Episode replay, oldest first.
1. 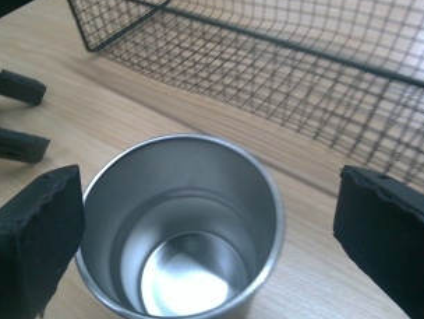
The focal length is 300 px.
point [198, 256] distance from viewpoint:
17.7 cm.
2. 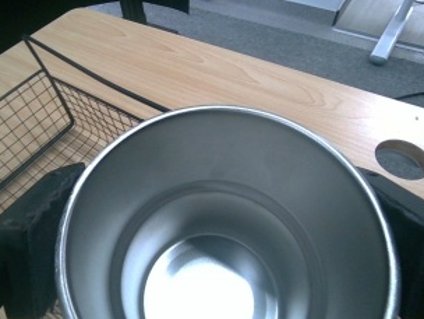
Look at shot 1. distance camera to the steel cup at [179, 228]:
17.9 cm.
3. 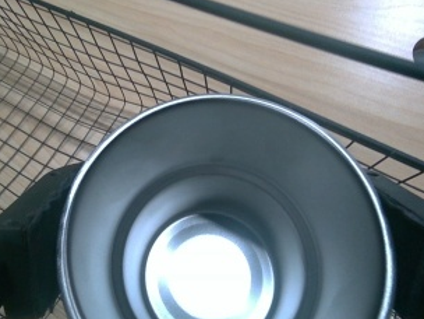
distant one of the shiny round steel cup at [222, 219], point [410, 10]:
Point [410, 10].
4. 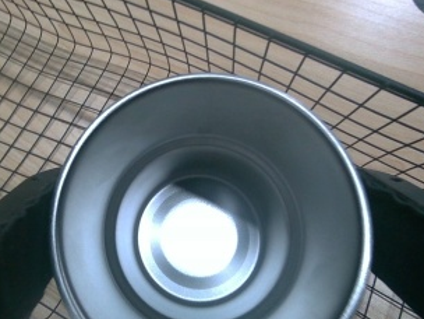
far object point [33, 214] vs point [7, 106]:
Point [7, 106].
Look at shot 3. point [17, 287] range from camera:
6.1 cm.
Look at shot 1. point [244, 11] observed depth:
37.5 cm.
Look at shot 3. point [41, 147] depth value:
20.0 cm.
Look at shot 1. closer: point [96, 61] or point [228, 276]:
Point [228, 276].
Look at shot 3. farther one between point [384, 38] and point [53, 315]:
Point [384, 38].
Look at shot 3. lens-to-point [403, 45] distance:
24.1 cm.
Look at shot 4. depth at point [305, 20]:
20.4 cm.
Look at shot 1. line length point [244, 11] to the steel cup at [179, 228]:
30.0 cm.
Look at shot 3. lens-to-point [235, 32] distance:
24.6 cm.
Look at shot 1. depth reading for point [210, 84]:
29.1 cm.
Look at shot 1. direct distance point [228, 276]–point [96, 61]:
27.7 cm.
